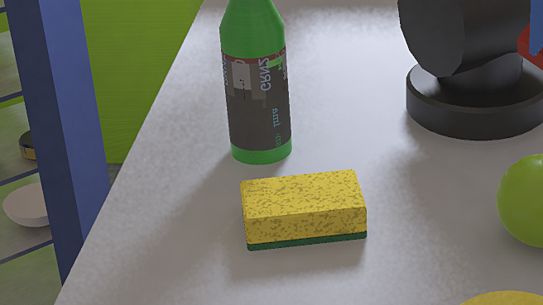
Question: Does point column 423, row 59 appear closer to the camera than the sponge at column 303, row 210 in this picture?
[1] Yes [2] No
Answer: 2

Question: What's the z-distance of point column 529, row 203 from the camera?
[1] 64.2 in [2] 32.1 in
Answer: 2

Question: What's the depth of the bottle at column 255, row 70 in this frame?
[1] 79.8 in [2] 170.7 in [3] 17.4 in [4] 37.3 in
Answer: 4

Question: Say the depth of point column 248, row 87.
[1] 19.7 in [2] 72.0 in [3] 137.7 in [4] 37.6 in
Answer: 4

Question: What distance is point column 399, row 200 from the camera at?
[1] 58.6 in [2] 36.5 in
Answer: 2

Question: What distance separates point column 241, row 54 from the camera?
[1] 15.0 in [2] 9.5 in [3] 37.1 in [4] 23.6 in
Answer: 3

